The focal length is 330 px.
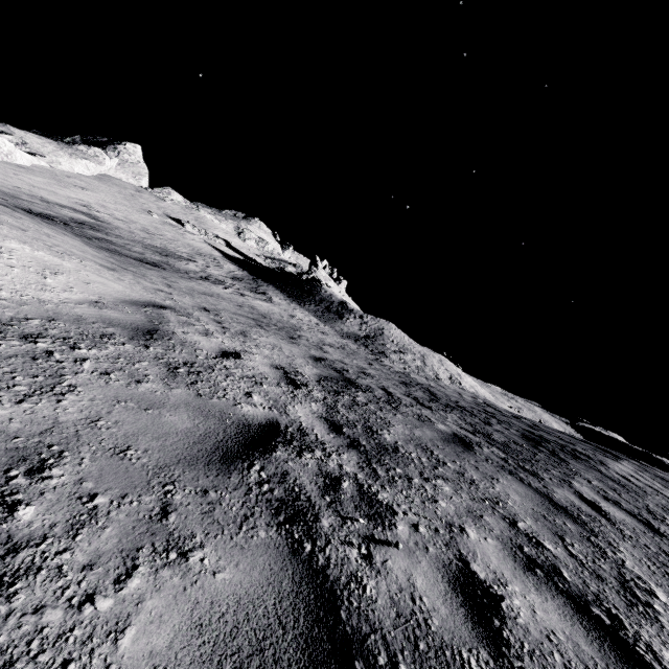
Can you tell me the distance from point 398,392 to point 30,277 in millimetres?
7334

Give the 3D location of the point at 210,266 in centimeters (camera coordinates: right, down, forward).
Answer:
(-1011, -559, 2730)

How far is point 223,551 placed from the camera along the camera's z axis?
1.72 m

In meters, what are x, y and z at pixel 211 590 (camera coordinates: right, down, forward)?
(-0.55, 1.15, 1.51)

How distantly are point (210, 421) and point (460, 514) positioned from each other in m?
2.43

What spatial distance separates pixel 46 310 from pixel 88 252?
220 inches

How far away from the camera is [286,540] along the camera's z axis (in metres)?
1.95

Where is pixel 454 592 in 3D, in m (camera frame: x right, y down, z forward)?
(0.75, 1.61, 2.09)

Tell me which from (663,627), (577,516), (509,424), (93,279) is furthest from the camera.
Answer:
(509,424)

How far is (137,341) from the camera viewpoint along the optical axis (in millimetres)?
3984

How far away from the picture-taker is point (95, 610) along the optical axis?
4.13 feet

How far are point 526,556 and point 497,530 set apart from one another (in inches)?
11.2

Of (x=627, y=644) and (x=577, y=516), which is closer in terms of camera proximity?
(x=627, y=644)

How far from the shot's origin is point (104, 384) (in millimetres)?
2789

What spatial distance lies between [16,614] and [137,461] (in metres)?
0.96

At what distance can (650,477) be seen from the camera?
10.3m

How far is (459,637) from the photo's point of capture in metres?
1.78

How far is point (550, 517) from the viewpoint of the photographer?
12.6 feet

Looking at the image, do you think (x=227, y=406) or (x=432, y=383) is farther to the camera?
(x=432, y=383)

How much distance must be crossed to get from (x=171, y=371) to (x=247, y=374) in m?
1.13

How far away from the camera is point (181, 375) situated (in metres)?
3.55

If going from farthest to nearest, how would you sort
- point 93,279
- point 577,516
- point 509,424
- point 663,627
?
point 509,424 → point 93,279 → point 577,516 → point 663,627

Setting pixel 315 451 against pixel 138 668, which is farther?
pixel 315 451
